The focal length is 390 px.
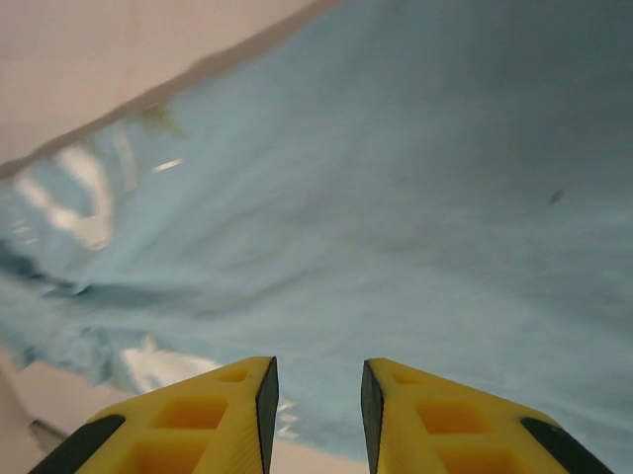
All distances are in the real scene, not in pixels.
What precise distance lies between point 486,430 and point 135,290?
25.4 cm

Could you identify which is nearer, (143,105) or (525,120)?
(525,120)

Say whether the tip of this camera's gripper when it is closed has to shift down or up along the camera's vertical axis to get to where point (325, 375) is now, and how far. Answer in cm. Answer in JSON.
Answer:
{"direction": "down", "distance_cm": 3.7}

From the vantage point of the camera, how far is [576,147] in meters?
0.104

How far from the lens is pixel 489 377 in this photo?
0.484ft

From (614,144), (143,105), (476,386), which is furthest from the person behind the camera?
(143,105)

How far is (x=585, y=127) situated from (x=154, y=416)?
0.120 metres

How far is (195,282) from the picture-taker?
0.736 ft

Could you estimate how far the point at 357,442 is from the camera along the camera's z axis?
206 mm

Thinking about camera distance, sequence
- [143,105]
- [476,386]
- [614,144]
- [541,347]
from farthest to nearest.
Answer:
[143,105] > [476,386] > [541,347] > [614,144]

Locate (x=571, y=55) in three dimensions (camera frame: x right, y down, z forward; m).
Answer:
(0.065, -0.046, 0.097)

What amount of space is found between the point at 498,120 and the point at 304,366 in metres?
0.149

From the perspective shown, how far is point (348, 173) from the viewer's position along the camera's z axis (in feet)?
0.471

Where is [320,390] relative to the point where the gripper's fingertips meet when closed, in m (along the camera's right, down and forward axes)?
(0.002, 0.047, 0.110)

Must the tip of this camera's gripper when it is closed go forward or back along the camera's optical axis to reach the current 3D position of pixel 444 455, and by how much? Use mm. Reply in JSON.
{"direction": "back", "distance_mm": 38}

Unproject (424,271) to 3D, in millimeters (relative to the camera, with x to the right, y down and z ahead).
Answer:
(41, 13, 143)

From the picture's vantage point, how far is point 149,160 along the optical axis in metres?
0.201

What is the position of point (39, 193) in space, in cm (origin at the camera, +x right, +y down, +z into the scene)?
(-20.2, -3.2, 28.2)

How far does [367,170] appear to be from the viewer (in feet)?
0.457

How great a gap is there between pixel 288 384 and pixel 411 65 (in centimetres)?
17.3

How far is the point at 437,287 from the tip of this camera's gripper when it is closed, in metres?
0.068

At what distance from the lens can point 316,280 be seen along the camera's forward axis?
0.571 ft

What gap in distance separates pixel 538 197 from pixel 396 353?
87 mm

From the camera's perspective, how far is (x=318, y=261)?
168mm

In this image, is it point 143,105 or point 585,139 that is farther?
point 143,105

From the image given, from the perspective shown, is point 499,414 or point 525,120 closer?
point 499,414

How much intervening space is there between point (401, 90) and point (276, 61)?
0.158ft
